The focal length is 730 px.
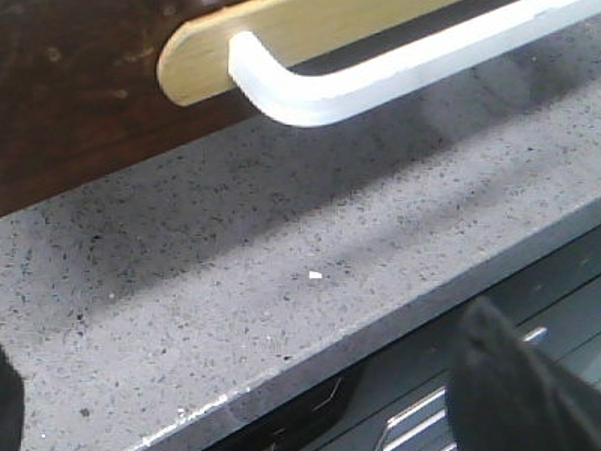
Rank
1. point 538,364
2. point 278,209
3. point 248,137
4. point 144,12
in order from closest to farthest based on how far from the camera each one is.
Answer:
point 538,364 < point 144,12 < point 278,209 < point 248,137

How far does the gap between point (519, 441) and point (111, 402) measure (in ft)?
0.72

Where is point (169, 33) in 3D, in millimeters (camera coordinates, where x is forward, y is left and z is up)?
(181, 33, 48)

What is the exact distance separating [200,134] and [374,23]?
6.1 cm

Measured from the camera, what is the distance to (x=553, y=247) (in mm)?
379

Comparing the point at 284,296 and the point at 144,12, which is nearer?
the point at 144,12

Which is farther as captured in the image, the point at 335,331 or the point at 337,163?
the point at 337,163

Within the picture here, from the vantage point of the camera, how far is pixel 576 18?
0.21 metres

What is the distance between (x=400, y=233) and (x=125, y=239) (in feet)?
0.41

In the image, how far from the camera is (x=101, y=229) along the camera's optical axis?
332mm

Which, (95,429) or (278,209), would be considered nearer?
(95,429)

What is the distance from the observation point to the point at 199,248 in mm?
331

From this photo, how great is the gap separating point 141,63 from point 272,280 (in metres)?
0.16

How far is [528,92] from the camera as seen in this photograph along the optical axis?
407 mm

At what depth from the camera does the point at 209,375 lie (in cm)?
29.7

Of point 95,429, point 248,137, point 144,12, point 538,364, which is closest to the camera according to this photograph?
point 538,364

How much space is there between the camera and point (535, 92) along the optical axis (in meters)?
0.41

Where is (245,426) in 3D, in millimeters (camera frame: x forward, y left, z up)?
(320, 24, -86)

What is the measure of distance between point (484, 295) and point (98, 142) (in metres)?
0.24

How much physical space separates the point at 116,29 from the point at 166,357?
162mm

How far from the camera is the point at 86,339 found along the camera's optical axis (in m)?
0.30

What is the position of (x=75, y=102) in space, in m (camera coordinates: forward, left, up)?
(0.183, 0.057, 0.031)

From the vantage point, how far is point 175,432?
0.932 ft
